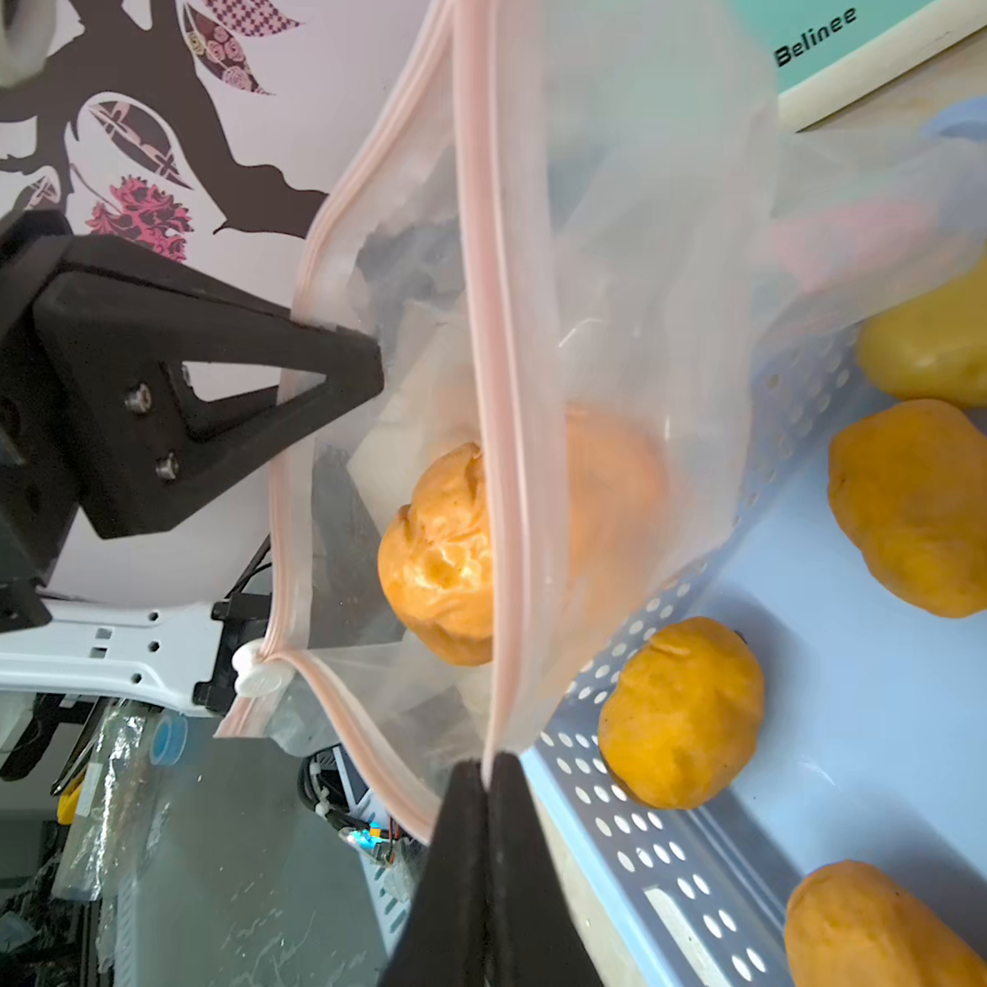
Q1. From the viewpoint of someone standing in front of the camera but facing away from the lens, on which side, right or left, does the potatoes near (934, 507) sit relative to the pink zip strip near (487, 334)?
A) right B) left
A1. A)

Q2. Is this statement true or false: the pink zip strip near (487, 334) is not to the left of the potatoes near (934, 507)?
A) true B) false
A2. B)

Q3. Dragging both straight at the camera, does the pink zip strip near (487, 334) reach it before the potatoes near (934, 507)?
A) yes B) no
A3. A)

